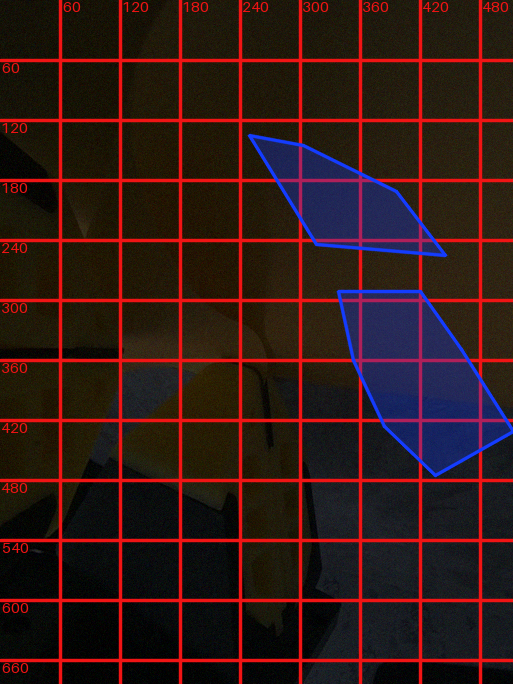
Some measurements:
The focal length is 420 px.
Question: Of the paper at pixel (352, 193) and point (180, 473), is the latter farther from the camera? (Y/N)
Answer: Y

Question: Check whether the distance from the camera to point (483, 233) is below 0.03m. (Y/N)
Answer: N

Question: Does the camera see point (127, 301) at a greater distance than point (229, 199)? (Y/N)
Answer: Y

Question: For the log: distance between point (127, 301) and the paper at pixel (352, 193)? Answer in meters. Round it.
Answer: 0.05m

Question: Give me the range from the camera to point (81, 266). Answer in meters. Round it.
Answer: 0.07m

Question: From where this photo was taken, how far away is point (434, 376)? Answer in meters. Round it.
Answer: 0.10m

